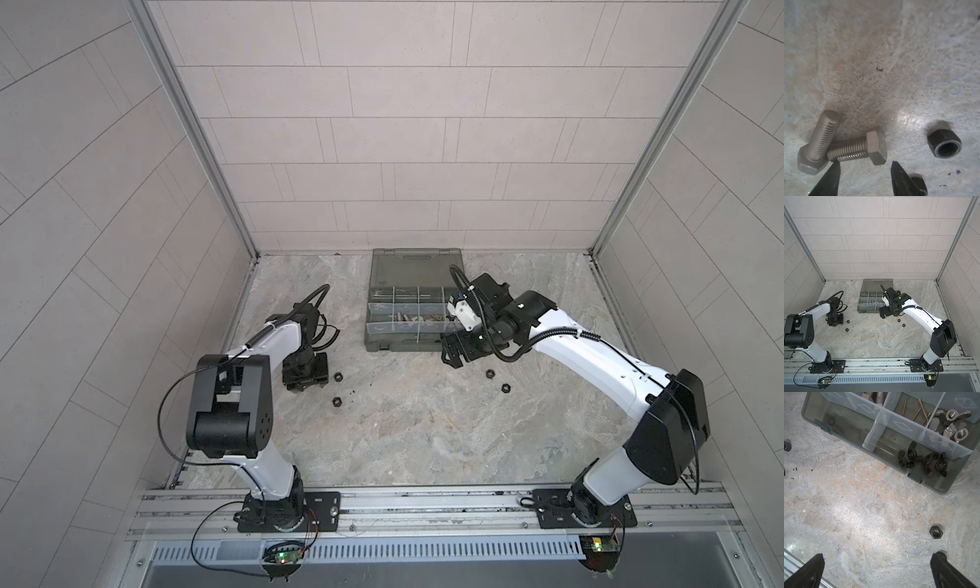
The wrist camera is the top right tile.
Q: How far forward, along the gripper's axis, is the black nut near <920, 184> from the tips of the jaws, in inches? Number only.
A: 0.3
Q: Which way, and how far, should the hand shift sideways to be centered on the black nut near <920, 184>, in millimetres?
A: 61 right
